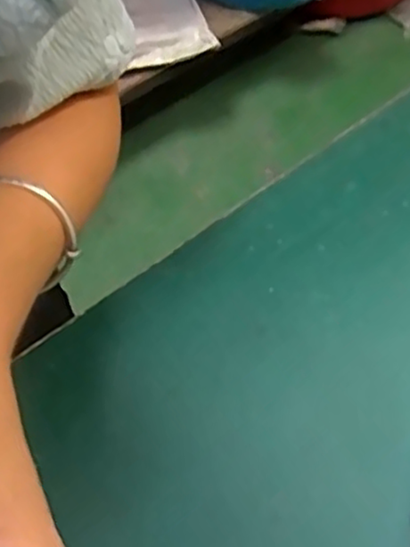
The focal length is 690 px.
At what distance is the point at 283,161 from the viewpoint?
4.376ft

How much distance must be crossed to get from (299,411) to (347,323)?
5.7cm

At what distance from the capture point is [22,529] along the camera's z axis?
0.184 metres

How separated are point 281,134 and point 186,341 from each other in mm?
1057

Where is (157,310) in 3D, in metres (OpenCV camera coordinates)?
(-0.025, 0.020, 0.365)

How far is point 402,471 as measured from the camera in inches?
12.77

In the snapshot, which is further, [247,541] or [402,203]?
[402,203]

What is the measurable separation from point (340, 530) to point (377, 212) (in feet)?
0.605

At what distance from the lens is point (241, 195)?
1291 millimetres

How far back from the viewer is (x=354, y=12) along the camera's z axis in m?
1.505

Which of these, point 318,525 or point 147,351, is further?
point 147,351

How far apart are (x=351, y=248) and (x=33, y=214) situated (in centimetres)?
19.0

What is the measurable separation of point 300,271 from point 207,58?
43.66 inches

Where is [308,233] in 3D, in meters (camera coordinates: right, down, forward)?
(0.060, -0.023, 0.399)

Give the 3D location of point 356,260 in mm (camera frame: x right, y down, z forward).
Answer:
(86, -7, 393)

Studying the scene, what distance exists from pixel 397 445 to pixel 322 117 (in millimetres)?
1123

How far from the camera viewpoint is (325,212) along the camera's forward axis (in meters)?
0.408

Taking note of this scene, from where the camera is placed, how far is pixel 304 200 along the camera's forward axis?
1.345 feet

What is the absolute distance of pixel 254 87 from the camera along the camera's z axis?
1.388m

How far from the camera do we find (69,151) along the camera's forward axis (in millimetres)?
334

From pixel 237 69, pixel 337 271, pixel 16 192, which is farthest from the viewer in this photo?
pixel 237 69

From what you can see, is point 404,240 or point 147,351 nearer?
point 147,351

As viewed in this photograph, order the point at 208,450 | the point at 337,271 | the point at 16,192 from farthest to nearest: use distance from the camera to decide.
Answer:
1. the point at 337,271
2. the point at 208,450
3. the point at 16,192
